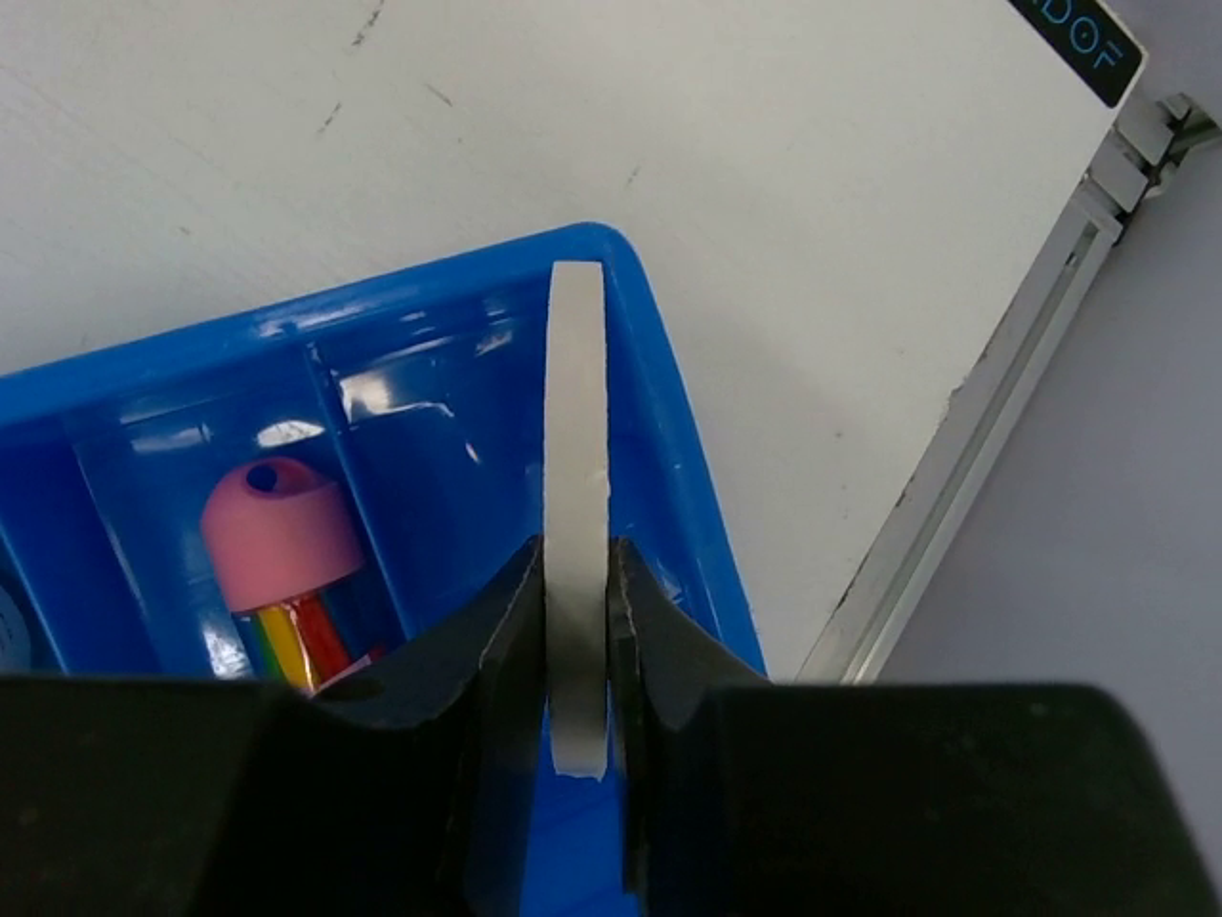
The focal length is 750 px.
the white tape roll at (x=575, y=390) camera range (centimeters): 11.6
